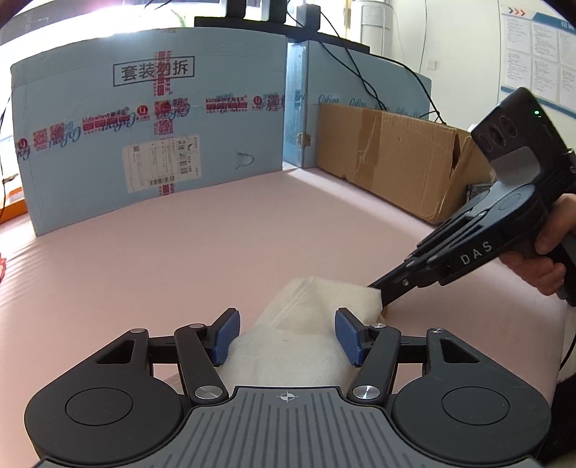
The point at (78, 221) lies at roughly 31.9 cm from the camera.
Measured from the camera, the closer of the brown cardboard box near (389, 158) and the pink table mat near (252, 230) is the pink table mat.
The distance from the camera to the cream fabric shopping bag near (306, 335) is 14.4 cm.
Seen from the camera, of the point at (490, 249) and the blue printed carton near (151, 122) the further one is the blue printed carton near (151, 122).
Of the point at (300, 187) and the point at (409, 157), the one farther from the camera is the point at (300, 187).
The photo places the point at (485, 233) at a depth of 11.7 cm.
